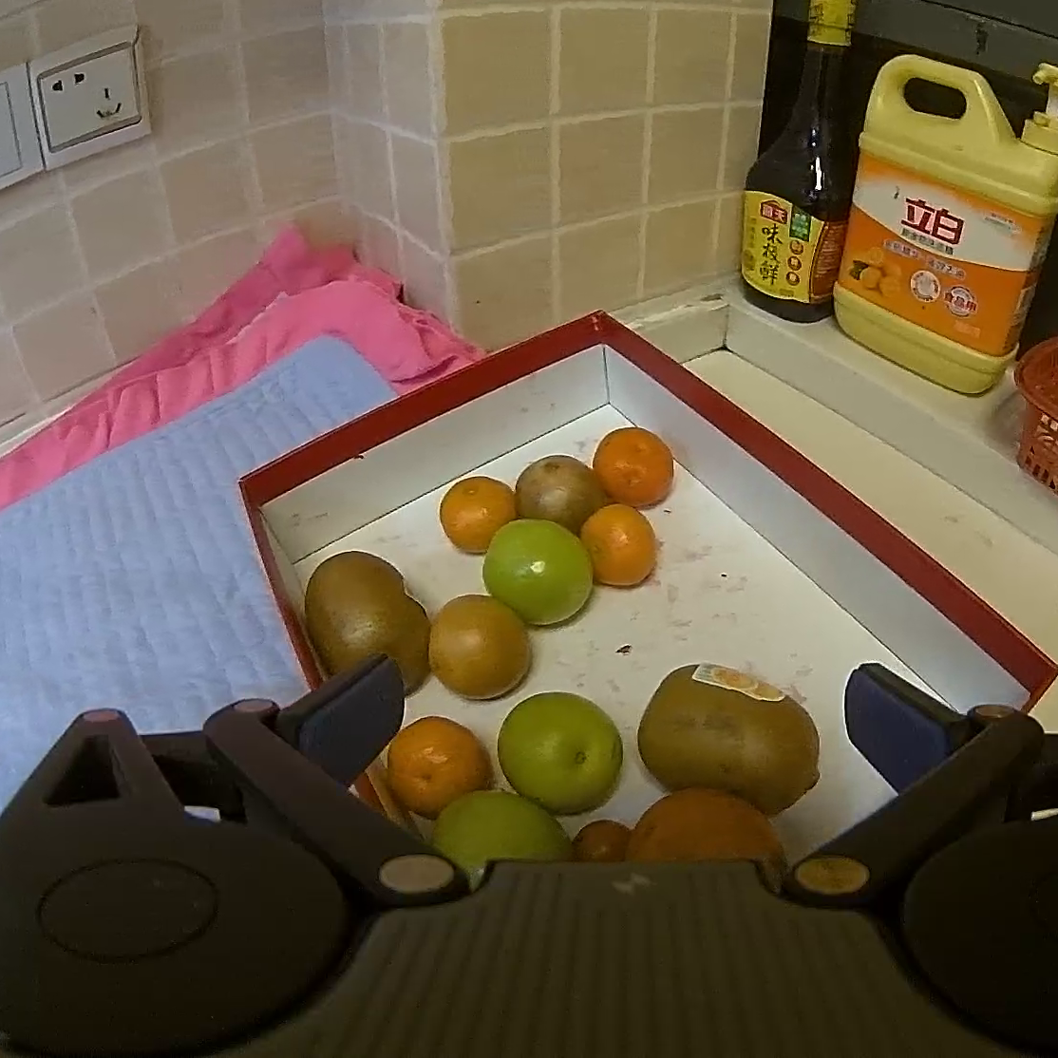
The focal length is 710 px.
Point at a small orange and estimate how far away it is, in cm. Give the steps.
Position in the image: (616, 537)
Edges: (606, 506), (634, 584)
Size in pixels = sqrt((634 - 606)^2 + (584 - 506)^2) = 83 px
Real size: about 3.8 cm
Depth = focal length * real size / size in pixels = 710 * 3.8 / 83 = 32.5 cm
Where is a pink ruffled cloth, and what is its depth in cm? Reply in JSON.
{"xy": [300, 292], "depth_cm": 47.8}
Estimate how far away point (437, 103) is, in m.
0.338
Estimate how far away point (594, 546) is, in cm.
32.0
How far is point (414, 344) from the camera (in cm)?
42.3
